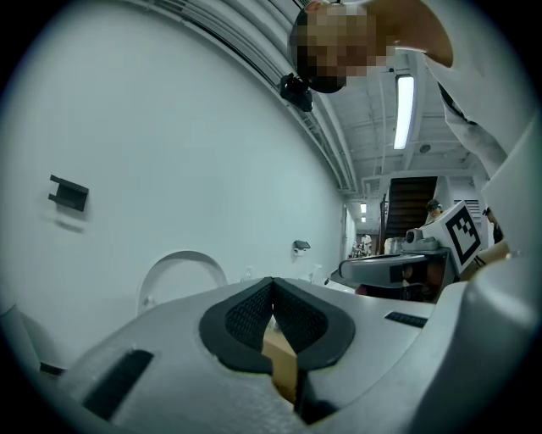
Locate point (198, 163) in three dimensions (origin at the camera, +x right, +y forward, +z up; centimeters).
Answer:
(-39.7, 62.3, 28.8)

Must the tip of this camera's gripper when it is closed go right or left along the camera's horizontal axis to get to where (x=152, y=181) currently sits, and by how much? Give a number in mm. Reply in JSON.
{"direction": "left", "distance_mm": 550}

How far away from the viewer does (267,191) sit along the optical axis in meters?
1.050

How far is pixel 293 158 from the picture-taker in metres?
1.387

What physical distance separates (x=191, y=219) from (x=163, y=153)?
36.5 cm

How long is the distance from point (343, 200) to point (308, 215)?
273.4 centimetres

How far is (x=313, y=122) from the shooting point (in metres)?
1.454

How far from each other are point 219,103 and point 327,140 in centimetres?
163.2

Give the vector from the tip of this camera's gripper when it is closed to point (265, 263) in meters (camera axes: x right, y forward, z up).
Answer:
(-0.052, 0.911, -0.342)

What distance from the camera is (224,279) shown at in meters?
0.481

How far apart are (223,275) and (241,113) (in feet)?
3.582

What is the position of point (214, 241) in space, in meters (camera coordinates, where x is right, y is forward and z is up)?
(-0.326, 0.703, -0.150)

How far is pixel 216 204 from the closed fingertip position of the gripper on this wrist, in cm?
69.6

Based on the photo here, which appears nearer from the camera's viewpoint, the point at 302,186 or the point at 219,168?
the point at 219,168

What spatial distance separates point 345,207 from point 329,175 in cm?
168.4

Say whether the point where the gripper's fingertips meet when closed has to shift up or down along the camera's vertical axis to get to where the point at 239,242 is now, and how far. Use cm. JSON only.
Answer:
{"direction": "down", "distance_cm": 13.0}

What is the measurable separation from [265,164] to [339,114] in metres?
1.552

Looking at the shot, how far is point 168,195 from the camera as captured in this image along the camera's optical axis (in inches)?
20.28

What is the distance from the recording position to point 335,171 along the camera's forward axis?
234.2 centimetres

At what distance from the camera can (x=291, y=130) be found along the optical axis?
4.552 feet

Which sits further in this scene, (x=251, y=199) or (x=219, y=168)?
(x=251, y=199)

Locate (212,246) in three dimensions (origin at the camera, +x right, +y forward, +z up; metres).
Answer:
(-0.337, 0.690, -0.177)

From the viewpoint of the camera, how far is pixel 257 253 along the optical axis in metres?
0.951

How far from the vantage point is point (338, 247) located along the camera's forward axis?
10.534ft

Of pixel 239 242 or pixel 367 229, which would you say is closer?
pixel 239 242

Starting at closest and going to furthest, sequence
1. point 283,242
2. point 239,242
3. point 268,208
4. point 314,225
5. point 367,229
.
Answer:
point 239,242 → point 268,208 → point 283,242 → point 314,225 → point 367,229

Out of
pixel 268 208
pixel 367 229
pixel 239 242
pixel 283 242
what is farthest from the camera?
pixel 367 229
